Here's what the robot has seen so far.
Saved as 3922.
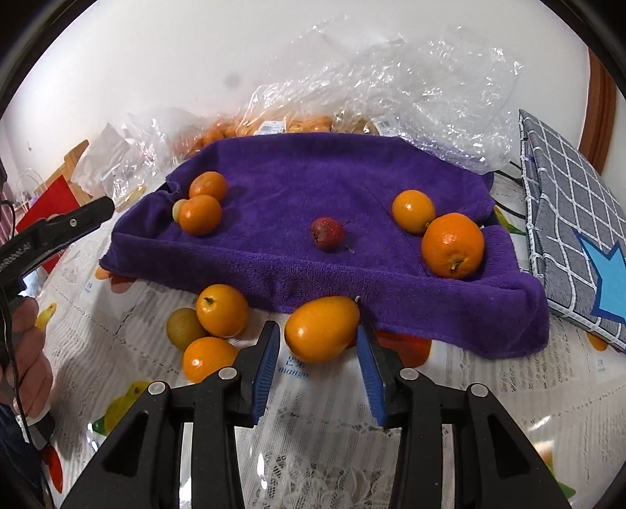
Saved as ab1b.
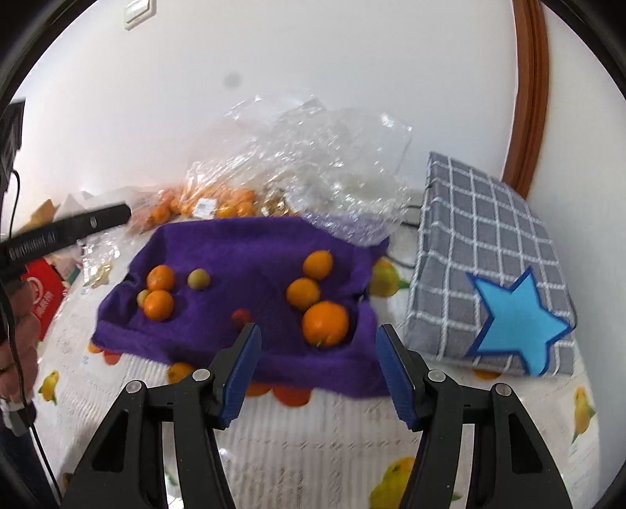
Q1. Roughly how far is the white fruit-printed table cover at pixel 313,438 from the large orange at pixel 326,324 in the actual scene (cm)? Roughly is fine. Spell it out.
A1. ten centimetres

